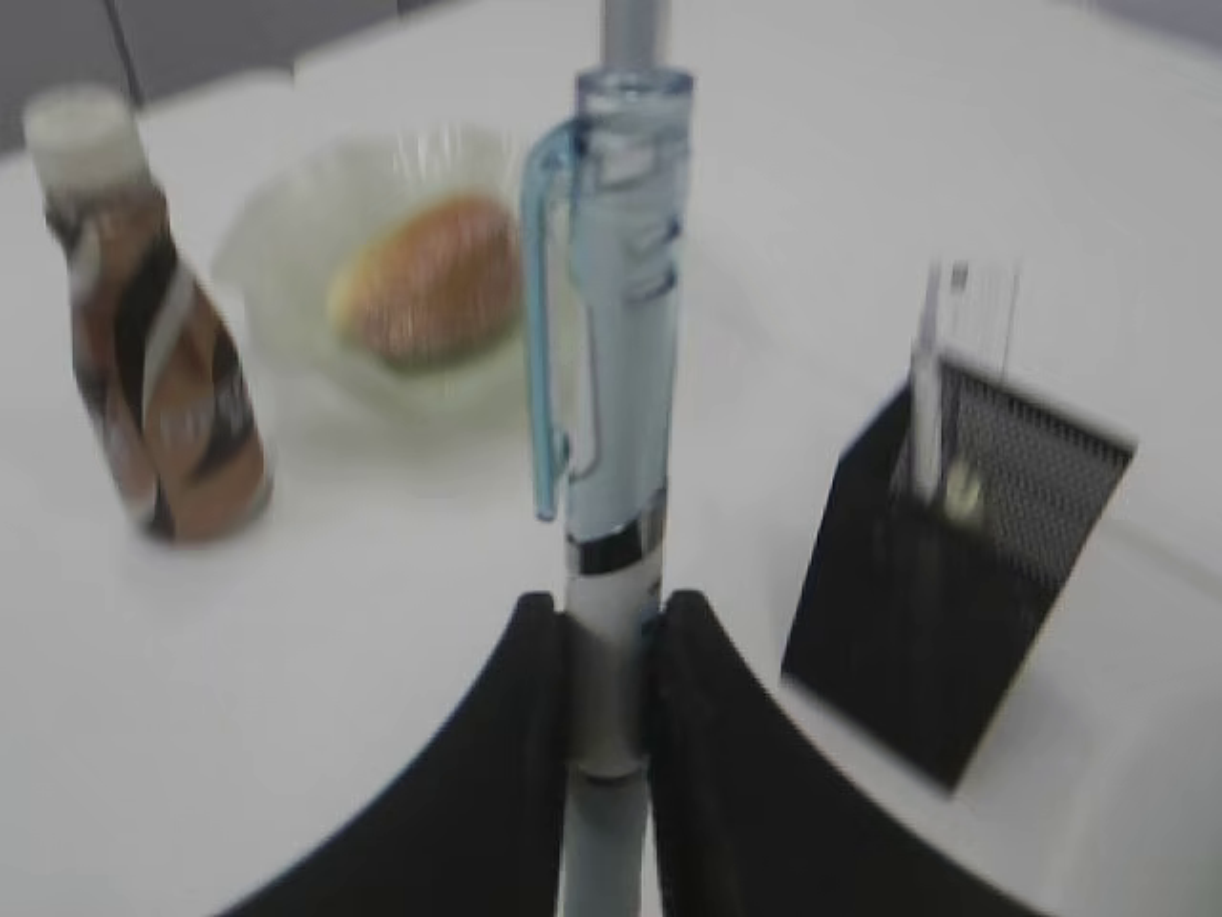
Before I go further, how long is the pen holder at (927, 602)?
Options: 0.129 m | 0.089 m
0.129 m
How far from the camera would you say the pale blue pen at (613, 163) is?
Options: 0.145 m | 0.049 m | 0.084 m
0.084 m
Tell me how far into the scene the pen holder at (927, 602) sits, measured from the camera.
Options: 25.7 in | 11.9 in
11.9 in
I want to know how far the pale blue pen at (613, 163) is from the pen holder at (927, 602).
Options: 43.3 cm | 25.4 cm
25.4 cm
